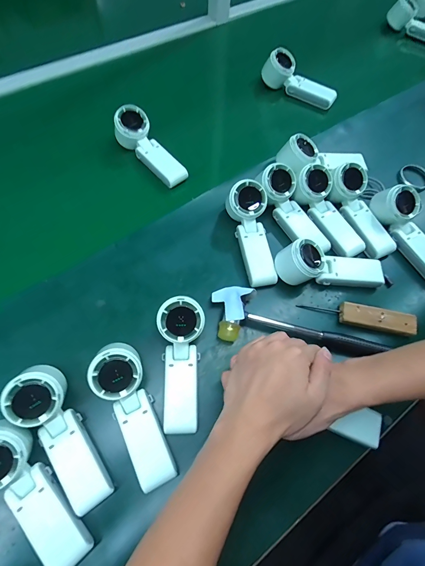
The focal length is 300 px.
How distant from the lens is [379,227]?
491mm

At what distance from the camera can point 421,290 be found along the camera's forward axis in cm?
47.6

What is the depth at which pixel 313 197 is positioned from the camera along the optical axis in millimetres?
482

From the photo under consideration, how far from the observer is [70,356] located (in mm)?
400

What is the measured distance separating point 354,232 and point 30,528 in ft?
1.815

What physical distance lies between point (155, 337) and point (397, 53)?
3.383 feet

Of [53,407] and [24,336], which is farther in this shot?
[24,336]

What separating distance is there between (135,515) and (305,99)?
2.553 ft

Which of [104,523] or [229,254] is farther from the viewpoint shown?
[229,254]

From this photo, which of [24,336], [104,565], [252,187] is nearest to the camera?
[104,565]

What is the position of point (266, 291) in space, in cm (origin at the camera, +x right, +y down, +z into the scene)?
(8.2, 1.2, 45.4)

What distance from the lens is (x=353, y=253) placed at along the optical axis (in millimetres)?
480

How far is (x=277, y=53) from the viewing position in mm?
629

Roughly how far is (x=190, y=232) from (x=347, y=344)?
0.287 m

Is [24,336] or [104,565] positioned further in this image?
[24,336]

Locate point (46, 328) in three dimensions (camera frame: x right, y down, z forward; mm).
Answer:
(-228, 63, 414)

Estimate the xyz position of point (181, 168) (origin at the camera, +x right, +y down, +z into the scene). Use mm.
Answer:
(-55, -199, 524)

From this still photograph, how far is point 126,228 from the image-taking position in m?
0.489

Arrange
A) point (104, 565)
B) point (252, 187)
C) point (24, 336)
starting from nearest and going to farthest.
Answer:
point (104, 565)
point (24, 336)
point (252, 187)

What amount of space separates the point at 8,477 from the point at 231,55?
3.451ft

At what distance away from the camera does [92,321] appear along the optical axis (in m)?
0.420

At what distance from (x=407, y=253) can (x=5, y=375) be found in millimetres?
606

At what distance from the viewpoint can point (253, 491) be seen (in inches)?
16.46
